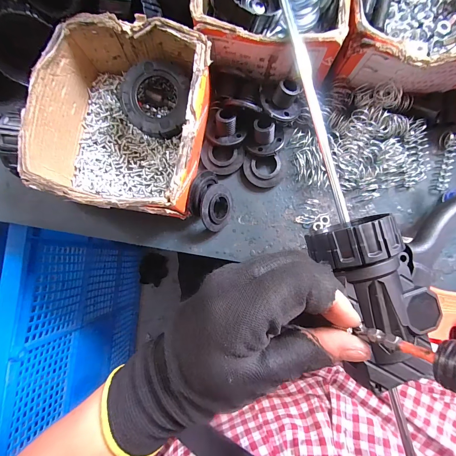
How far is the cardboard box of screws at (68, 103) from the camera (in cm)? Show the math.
Opposite edges: (111, 14), (111, 207)
Actual size ~ 18.8 cm
Apparent size = 207 - 14 = 193 px
Focal length ~ 280 px
Depth = focal length * actual size / apparent size = 280 * 18.8 / 193 = 27.3 cm
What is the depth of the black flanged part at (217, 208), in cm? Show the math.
Opposite edges: (222, 184), (208, 230)
Actual size ~ 4.8 cm
Apparent size = sqrt((222 - 208)**2 + (230 - 184)**2) = 48 px
Depth = focal length * actual size / apparent size = 280 * 4.8 / 48 = 28.0 cm
